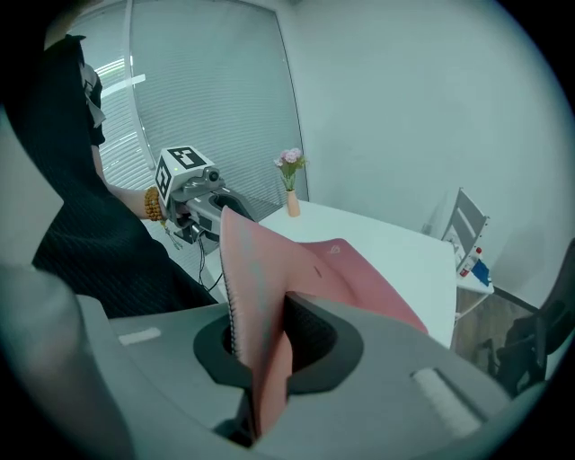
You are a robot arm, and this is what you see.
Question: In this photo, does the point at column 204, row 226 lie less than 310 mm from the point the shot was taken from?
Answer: yes

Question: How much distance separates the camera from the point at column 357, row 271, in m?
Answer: 0.350 m

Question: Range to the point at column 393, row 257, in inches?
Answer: 14.0 in

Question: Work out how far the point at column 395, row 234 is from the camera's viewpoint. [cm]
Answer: 42.4 cm

